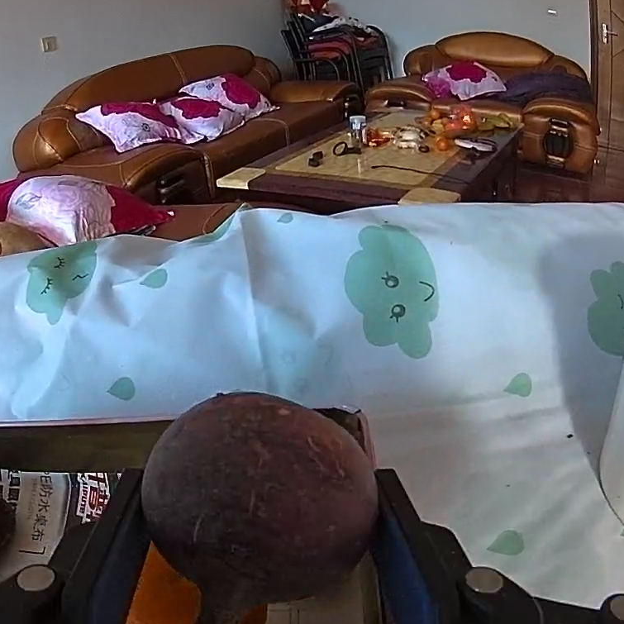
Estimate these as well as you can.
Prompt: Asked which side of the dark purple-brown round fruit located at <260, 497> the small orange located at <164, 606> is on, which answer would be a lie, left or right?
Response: right

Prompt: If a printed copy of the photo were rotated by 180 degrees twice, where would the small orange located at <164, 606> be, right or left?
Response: left

